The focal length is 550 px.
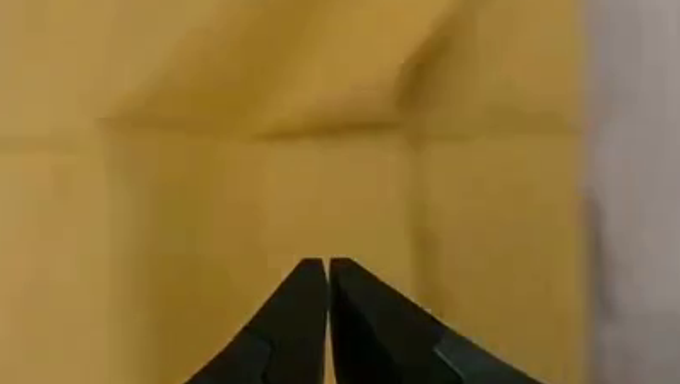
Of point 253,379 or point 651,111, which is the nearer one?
point 253,379

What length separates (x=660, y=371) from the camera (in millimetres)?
121

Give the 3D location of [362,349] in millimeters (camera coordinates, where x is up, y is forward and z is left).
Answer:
(-22, 80, -3)

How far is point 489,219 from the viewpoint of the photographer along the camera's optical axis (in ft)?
0.45

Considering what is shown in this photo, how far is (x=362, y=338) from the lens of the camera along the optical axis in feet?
0.26

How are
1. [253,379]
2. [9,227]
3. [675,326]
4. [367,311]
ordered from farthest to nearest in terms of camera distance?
[9,227], [675,326], [367,311], [253,379]

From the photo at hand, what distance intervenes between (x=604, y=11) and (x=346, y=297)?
97 millimetres

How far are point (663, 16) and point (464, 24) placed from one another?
0.04 m

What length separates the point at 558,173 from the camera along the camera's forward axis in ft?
0.44

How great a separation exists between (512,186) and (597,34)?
0.04 metres

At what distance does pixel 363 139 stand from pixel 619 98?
59mm

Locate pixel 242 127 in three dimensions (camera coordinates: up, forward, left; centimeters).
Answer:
(1.9, 15.9, 2.9)

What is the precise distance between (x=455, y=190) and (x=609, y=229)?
0.110 ft

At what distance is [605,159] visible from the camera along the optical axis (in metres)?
0.13

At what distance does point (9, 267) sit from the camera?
166mm

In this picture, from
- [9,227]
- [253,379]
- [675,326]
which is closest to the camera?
[253,379]

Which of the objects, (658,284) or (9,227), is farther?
(9,227)

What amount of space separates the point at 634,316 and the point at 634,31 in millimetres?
63

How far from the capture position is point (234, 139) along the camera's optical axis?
15.9 cm

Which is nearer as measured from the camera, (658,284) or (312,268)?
(312,268)

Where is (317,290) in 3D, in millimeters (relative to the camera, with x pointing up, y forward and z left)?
(-16, 88, 4)

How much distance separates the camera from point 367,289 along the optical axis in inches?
3.54

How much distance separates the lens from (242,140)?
15.8cm
